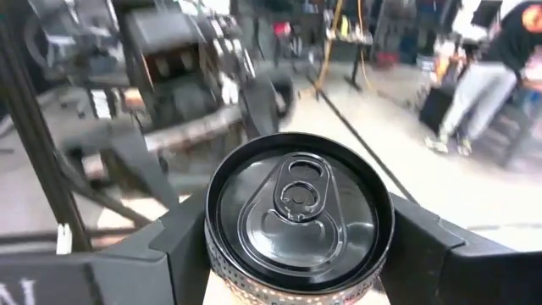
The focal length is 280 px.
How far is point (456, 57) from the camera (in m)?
3.394
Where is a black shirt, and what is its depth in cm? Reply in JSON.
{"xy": [512, 45], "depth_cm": 238.6}
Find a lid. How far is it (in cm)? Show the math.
Pixel: (296, 220)
Edge pixels: (220, 197), (374, 241)
Apparent size = sqrt((374 - 220)^2 + (241 - 197)^2) = 160 px
Physical size: about 4.7 cm
Distance = focal length * physical size / apparent size = 280 * 4.7 / 160 = 8.2 cm
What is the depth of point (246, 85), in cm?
22.9
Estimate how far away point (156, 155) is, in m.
0.213
